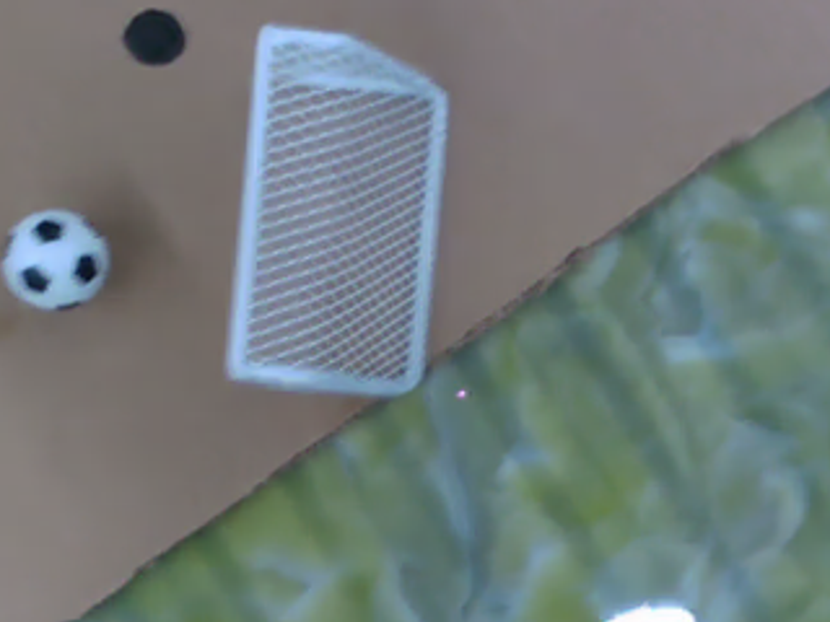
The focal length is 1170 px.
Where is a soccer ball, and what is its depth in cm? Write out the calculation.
Position in the image: (58, 265)
Edge pixels: (3, 260), (107, 260)
Apparent size = 107 - 3 = 104 px
Physical size ≈ 3.5 cm
Distance = focal length * physical size / apparent size = 1170 * 3.5 / 104 = 39.4 cm
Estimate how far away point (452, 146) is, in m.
0.428
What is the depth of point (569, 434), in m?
0.433
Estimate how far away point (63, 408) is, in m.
0.438
